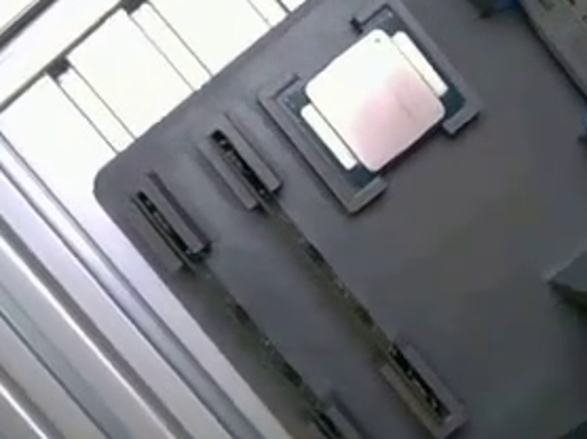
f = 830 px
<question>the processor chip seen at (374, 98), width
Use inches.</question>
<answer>1.9</answer>
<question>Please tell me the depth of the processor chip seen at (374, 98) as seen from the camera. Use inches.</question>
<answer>12.1</answer>
